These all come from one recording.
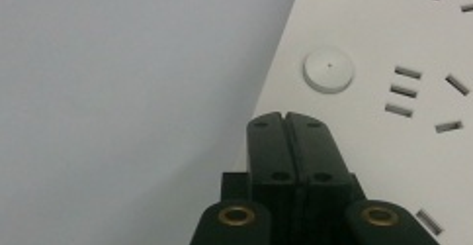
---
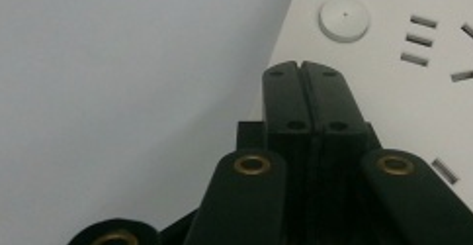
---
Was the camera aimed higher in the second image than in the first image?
no
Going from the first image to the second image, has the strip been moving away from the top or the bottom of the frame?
the bottom
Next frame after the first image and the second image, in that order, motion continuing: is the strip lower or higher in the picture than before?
higher
